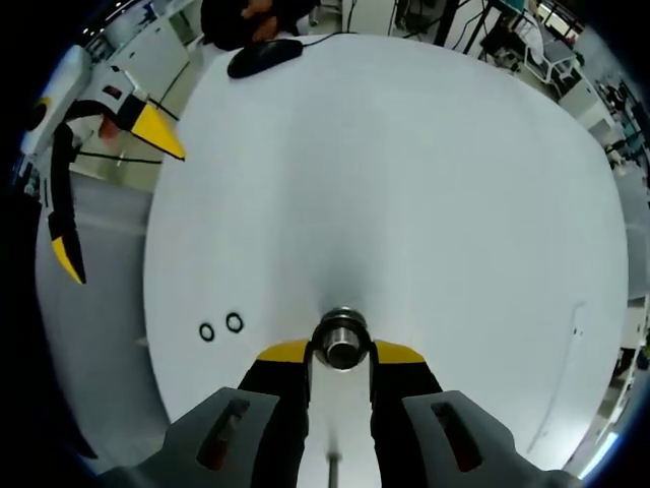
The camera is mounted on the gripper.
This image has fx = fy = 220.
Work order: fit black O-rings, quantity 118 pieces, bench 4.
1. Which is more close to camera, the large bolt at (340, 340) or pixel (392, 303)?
the large bolt at (340, 340)
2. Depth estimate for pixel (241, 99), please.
approx. 20.2 cm
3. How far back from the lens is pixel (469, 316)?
approx. 15.7 cm
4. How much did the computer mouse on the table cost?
Can't tell from the photo.
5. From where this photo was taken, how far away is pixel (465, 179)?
approx. 17.5 cm
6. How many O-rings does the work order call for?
118 pieces
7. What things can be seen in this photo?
Gripper jaws, a metal cylindrical part, two black rings, a computer mouse, a white table
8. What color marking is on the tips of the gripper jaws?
Yellow tips on black jaws
